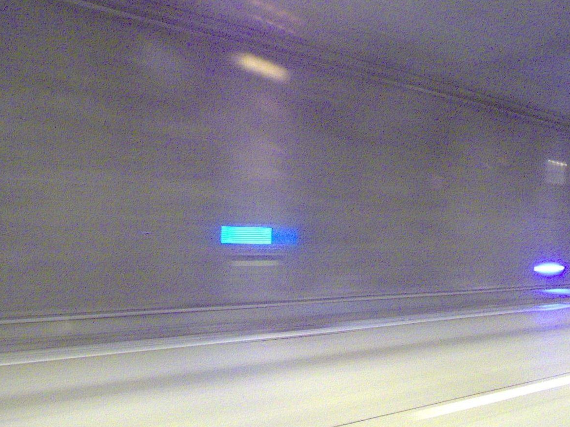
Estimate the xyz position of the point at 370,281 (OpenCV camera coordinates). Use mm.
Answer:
(1932, 1484, 10773)

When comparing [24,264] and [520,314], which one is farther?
[520,314]

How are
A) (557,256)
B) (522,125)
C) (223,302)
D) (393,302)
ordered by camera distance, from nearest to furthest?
(223,302) → (393,302) → (522,125) → (557,256)

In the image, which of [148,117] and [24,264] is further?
[148,117]

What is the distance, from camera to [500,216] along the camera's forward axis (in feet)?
43.6

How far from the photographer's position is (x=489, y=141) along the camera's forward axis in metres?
13.0

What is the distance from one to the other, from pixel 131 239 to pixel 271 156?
3.08 m

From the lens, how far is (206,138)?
860 centimetres

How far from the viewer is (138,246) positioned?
26.3 ft

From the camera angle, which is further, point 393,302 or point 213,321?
point 393,302

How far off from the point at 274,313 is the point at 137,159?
348cm

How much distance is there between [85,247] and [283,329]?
342cm

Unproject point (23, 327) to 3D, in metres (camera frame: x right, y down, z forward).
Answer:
(-3.77, 1.59, 6.81)

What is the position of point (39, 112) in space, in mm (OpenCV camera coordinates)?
(-3651, -1434, 7191)

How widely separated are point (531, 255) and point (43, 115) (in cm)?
1322

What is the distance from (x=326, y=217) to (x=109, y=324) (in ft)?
15.6

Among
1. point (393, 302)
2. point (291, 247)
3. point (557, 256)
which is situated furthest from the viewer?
point (557, 256)

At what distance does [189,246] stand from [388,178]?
4.96m

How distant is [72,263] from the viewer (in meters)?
7.47

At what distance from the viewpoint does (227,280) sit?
8.85 meters

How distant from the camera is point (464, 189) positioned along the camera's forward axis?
1246cm

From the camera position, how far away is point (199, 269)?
8.57 m

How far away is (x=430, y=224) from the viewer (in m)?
11.8
